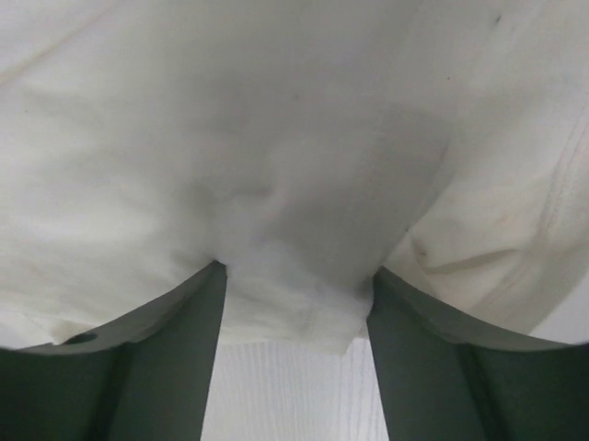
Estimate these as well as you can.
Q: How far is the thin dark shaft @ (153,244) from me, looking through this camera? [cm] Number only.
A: Not in this picture
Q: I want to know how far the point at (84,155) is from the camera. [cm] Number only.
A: 13.3
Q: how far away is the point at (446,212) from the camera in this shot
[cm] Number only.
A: 13.3
